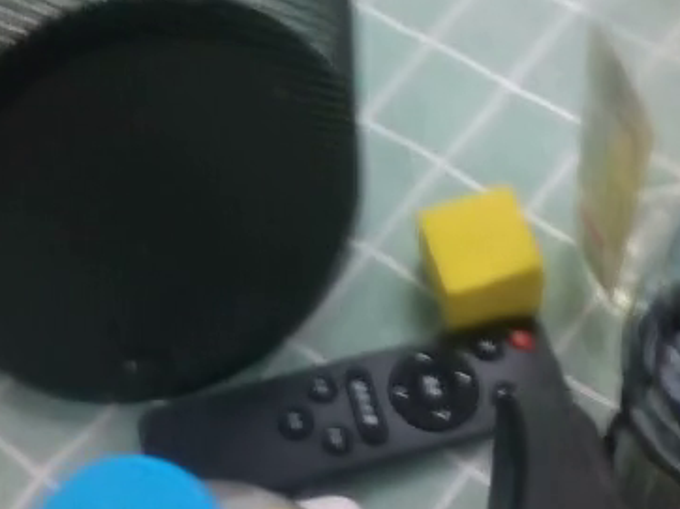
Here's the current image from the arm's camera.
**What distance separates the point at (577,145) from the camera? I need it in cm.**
In this image, the depth of the point at (577,145) is roughly 44.5 cm.

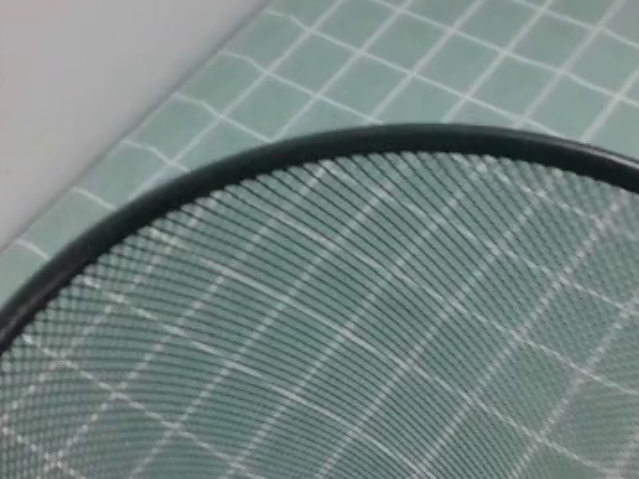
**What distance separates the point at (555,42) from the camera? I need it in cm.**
In this image, the depth of the point at (555,42) is roughly 70.2 cm.

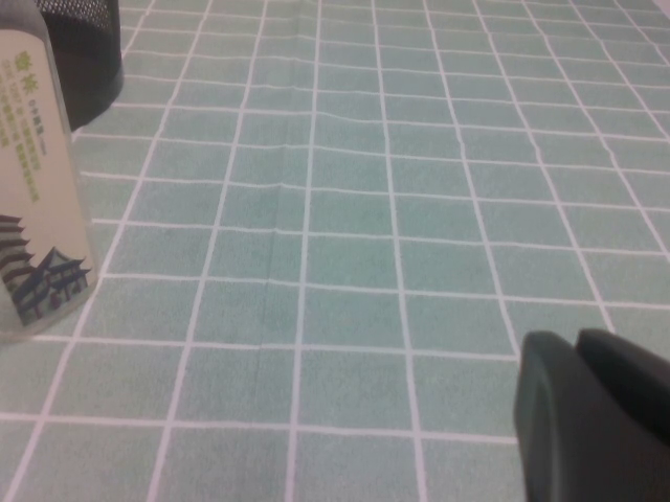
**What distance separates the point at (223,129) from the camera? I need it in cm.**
In this image, the depth of the point at (223,129) is roughly 42.1 cm.

